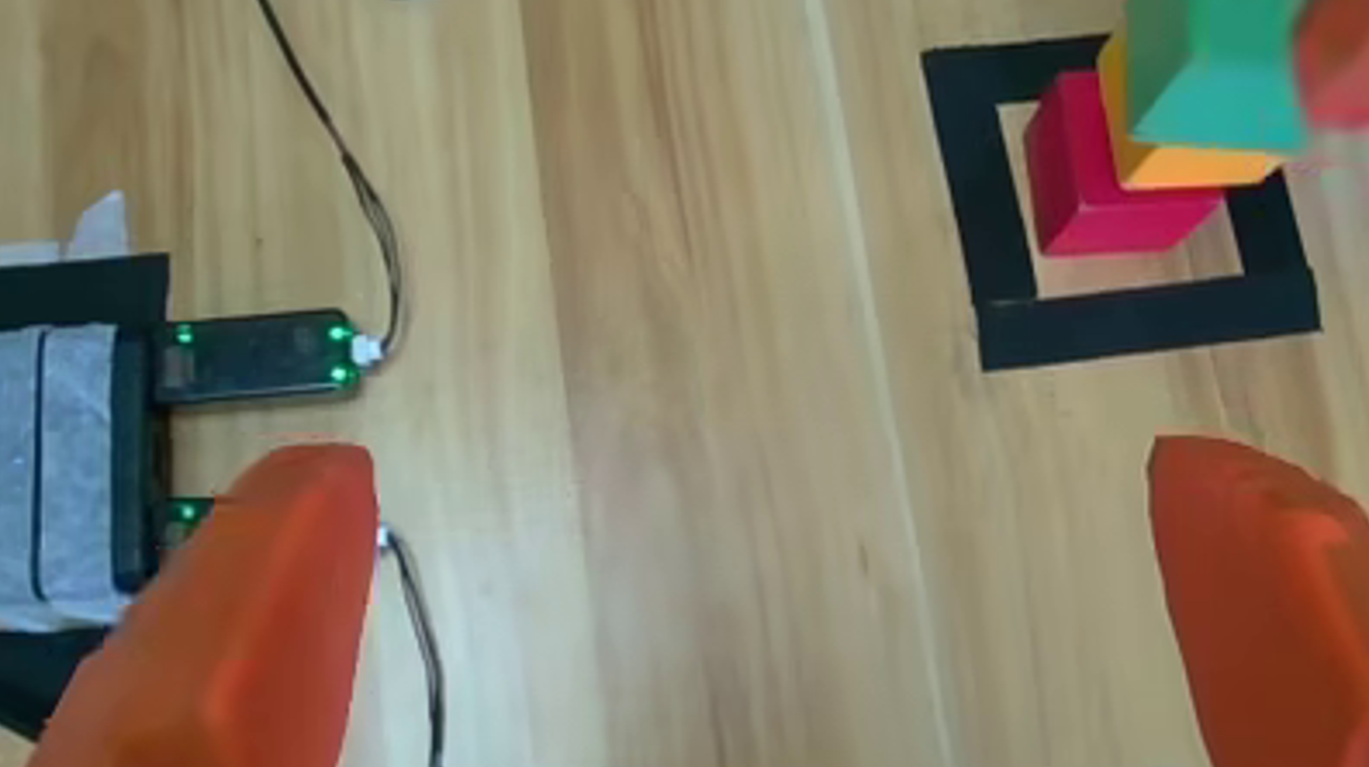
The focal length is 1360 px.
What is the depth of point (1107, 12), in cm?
41.7
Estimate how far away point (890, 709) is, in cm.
36.9
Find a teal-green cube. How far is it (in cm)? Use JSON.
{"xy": [1215, 1], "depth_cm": 28.5}
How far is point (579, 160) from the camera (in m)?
0.400
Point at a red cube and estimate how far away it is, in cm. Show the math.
Location: (1083, 212)
Edge pixels: (1027, 125), (1165, 251)
Size in the image = sqrt((1165 - 1027)^2 + (251 - 125)^2) = 187 px
Actual size ≈ 5.4 cm
Depth = focal length * actual size / size in the image = 1360 * 5.4 / 187 = 39.3 cm
